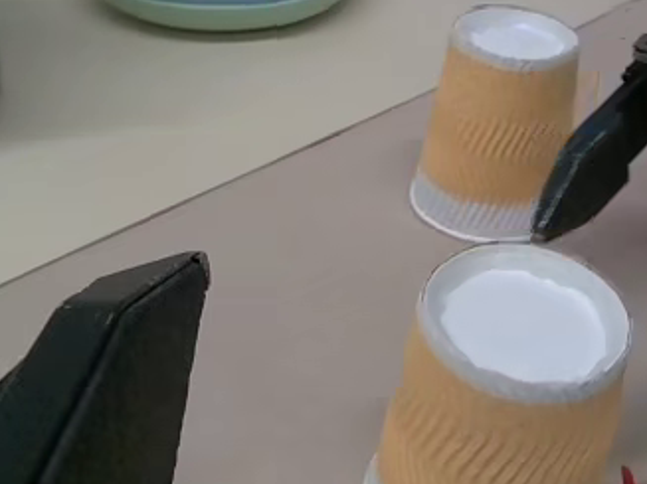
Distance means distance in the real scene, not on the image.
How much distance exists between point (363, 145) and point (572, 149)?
0.17 meters

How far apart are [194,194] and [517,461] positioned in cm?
21.9

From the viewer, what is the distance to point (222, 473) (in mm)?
252

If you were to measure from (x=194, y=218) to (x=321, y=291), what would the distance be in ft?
0.24

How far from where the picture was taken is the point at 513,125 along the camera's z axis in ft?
1.03

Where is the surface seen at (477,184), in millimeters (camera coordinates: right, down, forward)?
(66, -25, 330)

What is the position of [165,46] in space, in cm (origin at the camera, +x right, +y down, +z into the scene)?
(-9.4, -11.8, 48.1)

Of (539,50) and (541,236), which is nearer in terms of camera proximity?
(541,236)

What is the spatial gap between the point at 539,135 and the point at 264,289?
128 mm

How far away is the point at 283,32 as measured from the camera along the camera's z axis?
19.56 inches

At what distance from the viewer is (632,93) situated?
247 millimetres

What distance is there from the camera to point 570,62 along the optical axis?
1.018ft

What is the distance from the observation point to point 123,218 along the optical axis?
351 mm

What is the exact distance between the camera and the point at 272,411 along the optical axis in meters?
0.27

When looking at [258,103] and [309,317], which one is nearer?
[309,317]

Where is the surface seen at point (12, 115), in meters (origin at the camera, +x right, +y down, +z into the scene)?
(-0.159, -0.065, 0.419)

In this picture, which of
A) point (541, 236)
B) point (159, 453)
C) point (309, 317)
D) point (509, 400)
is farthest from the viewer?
point (309, 317)

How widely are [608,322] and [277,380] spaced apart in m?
0.13

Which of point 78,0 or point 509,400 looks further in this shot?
point 78,0

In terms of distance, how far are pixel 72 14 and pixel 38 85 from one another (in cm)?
9.2

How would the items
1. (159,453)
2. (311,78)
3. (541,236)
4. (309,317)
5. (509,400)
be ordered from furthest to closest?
(311,78) > (309,317) > (541,236) > (509,400) > (159,453)

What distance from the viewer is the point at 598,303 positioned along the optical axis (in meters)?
0.19

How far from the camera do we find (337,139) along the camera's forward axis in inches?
15.80
